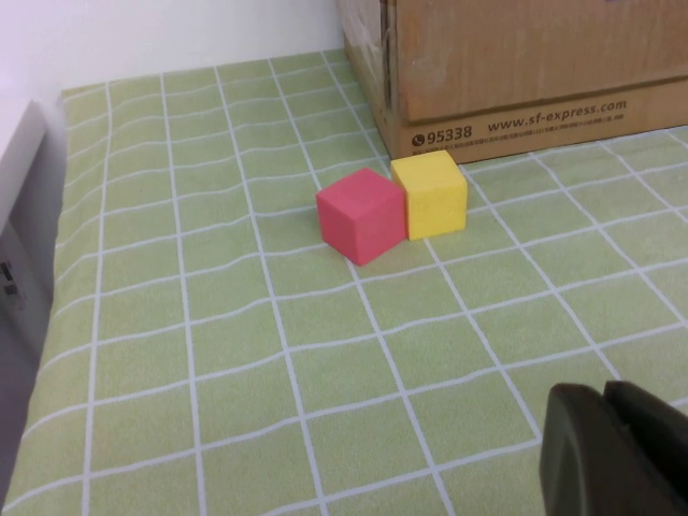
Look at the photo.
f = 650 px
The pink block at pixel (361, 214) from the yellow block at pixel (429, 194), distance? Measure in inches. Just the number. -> 1.8
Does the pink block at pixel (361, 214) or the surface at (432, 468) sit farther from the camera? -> pink block at pixel (361, 214)
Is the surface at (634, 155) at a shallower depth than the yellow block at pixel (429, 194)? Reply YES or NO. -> NO
